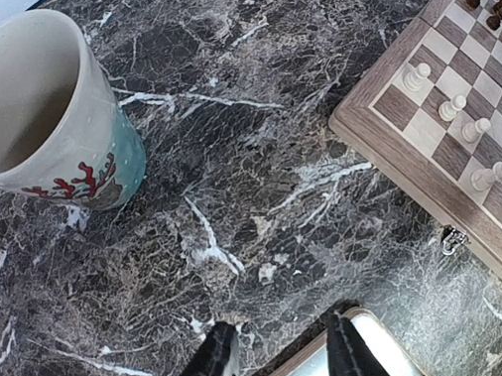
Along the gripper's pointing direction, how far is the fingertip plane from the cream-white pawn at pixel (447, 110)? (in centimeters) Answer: Approximately 18.3 centimeters.
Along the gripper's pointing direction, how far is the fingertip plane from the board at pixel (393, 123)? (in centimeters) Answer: Approximately 18.2 centimeters.
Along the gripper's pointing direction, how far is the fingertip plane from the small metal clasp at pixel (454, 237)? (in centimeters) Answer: Approximately 13.9 centimeters.
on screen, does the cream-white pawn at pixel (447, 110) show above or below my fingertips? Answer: The cream-white pawn at pixel (447, 110) appears above the fingertips in the picture.
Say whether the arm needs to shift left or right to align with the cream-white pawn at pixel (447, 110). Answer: Looks like right.
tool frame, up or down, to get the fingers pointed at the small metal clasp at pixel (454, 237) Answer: It's down.
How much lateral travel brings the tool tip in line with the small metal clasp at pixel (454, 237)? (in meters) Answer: About 0.145 meters to the right, I think.
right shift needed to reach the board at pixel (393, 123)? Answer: Yep.
